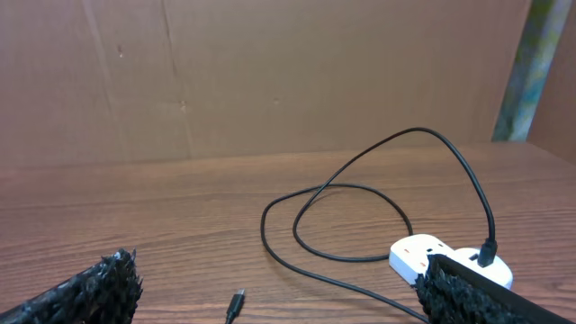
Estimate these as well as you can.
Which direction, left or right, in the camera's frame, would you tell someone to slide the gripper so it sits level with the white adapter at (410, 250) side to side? right
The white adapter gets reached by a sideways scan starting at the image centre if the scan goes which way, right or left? right
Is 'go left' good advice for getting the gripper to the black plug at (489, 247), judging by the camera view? no
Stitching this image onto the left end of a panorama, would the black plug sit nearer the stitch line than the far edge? yes
